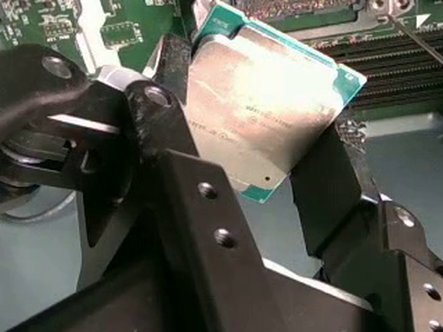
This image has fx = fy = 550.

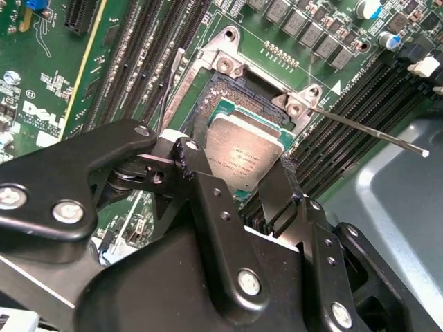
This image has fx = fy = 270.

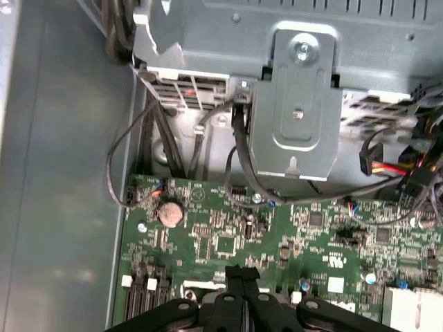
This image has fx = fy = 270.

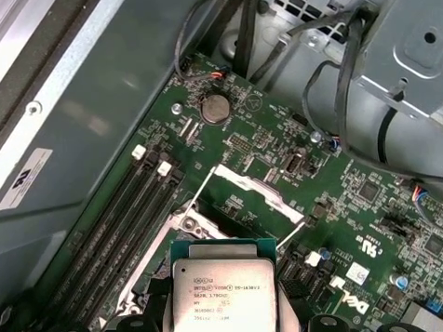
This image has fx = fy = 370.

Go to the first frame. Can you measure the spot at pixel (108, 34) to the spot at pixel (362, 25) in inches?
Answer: 4.7 inches
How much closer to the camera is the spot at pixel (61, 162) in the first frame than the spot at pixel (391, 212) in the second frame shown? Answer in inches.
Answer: 1.8 inches
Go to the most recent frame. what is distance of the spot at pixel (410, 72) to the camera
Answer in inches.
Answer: 7.3 inches
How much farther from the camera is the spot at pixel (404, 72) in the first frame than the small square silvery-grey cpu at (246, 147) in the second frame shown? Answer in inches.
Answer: 5.0 inches
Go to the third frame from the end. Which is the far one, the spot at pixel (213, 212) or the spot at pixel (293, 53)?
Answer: the spot at pixel (293, 53)
